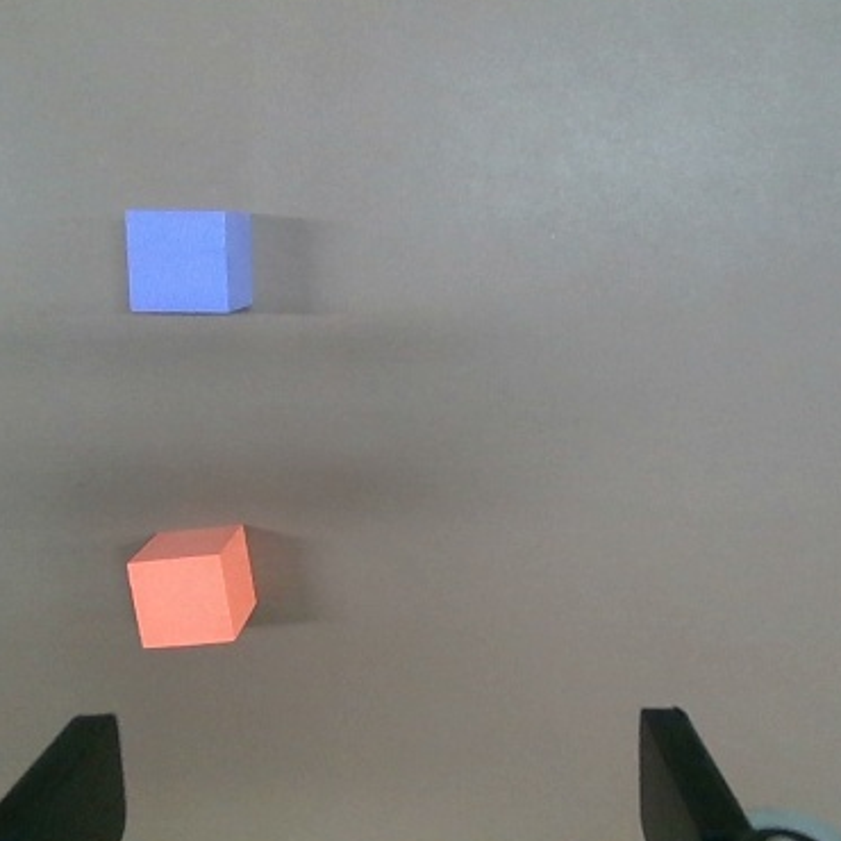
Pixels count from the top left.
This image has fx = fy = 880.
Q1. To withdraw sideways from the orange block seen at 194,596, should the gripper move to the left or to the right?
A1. right

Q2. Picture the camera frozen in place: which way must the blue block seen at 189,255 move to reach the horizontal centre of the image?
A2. right

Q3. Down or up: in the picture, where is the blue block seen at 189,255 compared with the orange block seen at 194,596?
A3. up

